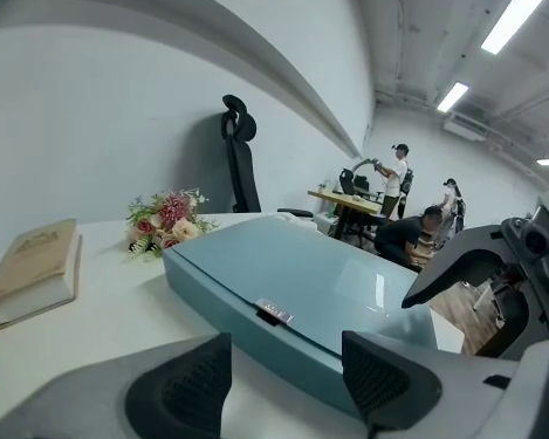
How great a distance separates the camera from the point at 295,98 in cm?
128.9

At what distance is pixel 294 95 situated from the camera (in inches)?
49.33

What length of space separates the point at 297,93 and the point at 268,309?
5.167 feet

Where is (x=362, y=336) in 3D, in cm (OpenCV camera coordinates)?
(4.3, 5.6, 6.8)

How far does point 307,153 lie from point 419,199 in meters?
3.996

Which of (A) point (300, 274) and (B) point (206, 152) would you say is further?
(B) point (206, 152)

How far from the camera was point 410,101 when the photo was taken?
10.992ft

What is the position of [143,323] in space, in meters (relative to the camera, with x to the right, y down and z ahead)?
(-0.154, 0.114, 0.155)

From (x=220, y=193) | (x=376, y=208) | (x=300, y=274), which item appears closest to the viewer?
(x=300, y=274)

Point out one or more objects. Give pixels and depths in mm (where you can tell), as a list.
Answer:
- black office chair [239,159]
- small clasp [273,313]: 134 mm

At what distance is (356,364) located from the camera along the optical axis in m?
0.059

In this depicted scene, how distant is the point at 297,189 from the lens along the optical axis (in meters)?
1.897

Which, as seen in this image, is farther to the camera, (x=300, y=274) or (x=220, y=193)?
(x=220, y=193)

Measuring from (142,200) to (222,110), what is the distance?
56.0 centimetres

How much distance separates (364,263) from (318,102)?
5.273 ft

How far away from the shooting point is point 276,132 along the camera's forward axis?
1.249 meters

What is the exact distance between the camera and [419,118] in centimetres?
355.4

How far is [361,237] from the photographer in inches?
106.45
